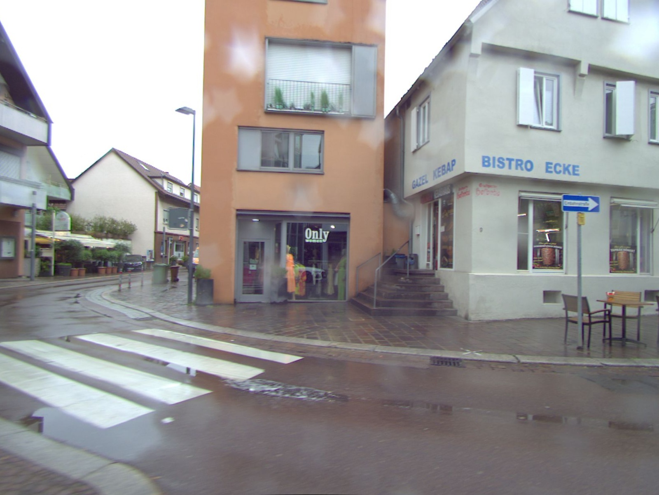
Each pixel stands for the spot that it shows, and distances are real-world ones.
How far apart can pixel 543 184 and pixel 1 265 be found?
25.2m

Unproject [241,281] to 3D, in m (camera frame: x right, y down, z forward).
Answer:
(-3.23, 1.19, 14.78)

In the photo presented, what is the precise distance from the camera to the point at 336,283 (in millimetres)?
13789

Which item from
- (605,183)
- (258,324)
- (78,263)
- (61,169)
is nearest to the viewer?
(605,183)

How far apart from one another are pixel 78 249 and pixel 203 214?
1898 cm

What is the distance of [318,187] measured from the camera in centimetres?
1339

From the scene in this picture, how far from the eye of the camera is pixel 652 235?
11.9m

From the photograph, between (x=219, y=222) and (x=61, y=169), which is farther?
(x=61, y=169)

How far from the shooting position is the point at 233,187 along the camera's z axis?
12969mm

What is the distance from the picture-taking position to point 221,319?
1278 centimetres

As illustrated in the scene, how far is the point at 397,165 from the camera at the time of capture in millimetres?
14654

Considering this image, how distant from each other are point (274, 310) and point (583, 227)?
9.04m

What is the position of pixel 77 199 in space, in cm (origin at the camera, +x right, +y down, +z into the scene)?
(-2443, -441, 3829)

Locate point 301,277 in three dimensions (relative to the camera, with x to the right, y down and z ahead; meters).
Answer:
(-0.96, 0.98, 13.61)

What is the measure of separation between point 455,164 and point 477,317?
3.61 metres

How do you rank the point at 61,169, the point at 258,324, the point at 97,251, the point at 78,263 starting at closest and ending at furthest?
the point at 258,324
the point at 78,263
the point at 97,251
the point at 61,169

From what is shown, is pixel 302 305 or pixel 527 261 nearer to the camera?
pixel 527 261

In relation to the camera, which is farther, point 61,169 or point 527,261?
point 61,169

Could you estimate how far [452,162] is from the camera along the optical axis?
10.2m

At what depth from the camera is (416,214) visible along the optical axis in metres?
13.6

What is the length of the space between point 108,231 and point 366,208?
97.8ft

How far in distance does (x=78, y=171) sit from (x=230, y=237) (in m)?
33.7

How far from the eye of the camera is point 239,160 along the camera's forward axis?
13.1m
